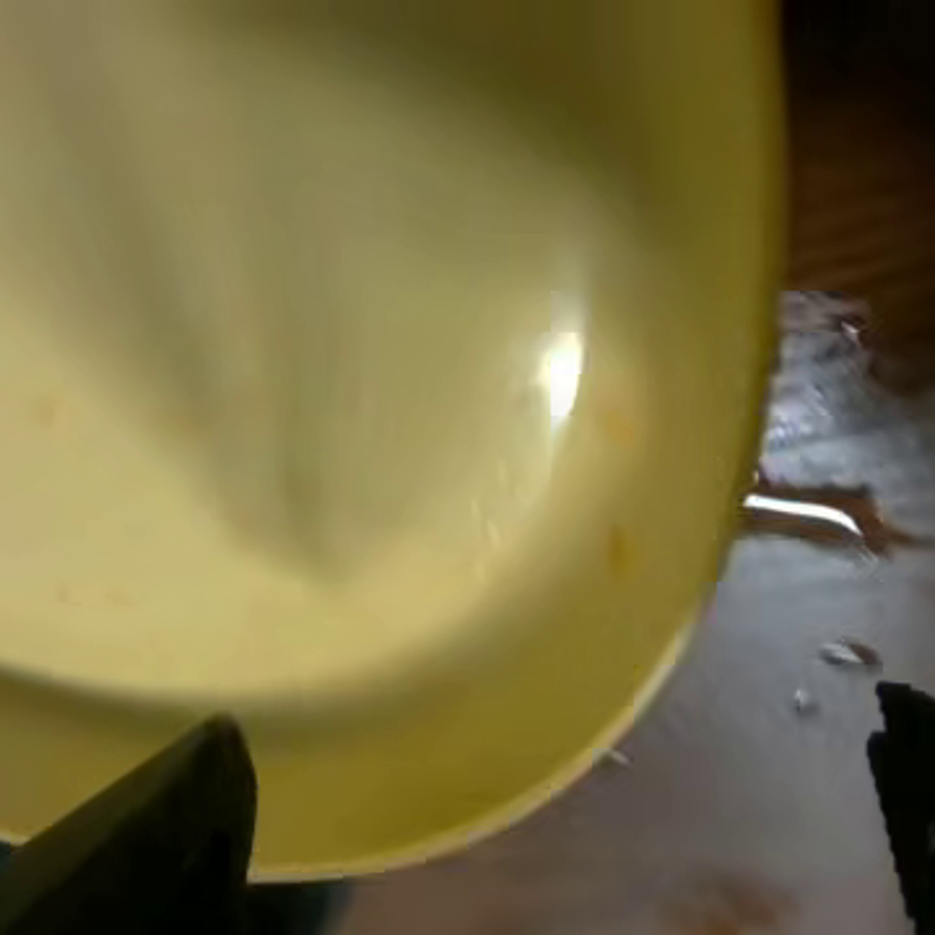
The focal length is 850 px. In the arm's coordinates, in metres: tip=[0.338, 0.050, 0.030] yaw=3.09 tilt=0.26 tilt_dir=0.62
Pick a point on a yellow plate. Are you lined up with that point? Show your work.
Yellow plate: at (248, 297)
Spot straight below the gripper: (575, 640)
Offset right in the image ≈ -0.047 m
Offset up in the image ≈ 0.040 m
Image right, in the arm's axes = (cos(yaw), sin(yaw)) = (cos(3.09), sin(3.09)) = (-0.999, 0.052)
Image up, in the arm's axes = (-sin(yaw), cos(yaw)) = (-0.052, -0.999)
Move = offset right × image right + offset up × image up = -0.047 × (-0.999, 0.052) + 0.040 × (-0.052, -0.999) = (0.045, -0.042) m
New position = tip + move = (0.338, 0.050) + (0.045, -0.042) = (0.383, 0.008) m
Distance to move = √(0.045² + (-0.042)²) = 0.062 m
Lined up (within 0.02 m)? 0.062 ≥ 0.02, so no
